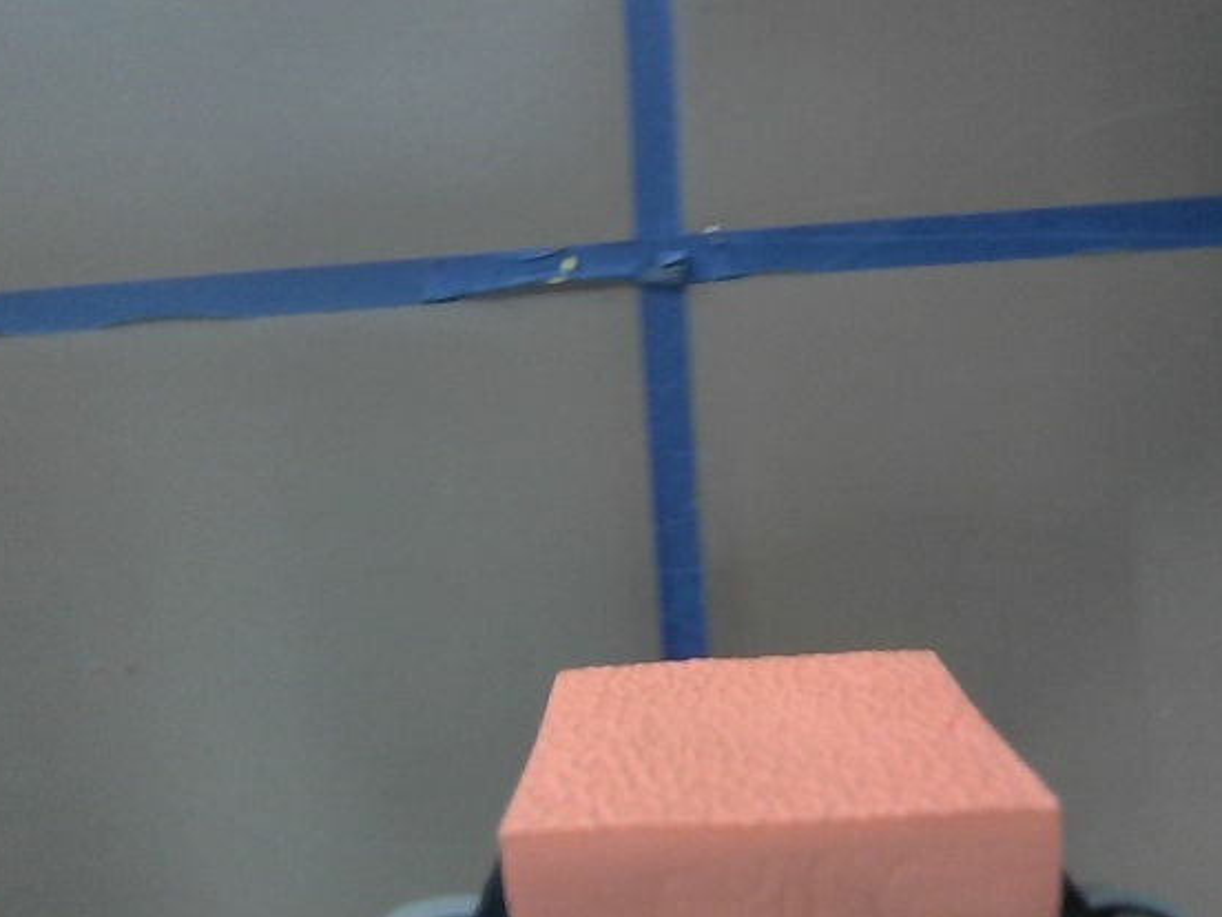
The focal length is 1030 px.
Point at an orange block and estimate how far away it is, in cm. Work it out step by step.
Location: (817, 822)
Edges: (503, 820), (1059, 820)
Apparent size = 1059 - 503 = 556 px
Actual size ≈ 5.8 cm
Depth = focal length × actual size / apparent size = 1030 × 5.8 / 556 = 10.7 cm
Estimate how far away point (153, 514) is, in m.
0.22
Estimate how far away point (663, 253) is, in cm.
21.0
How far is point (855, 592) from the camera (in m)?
0.21
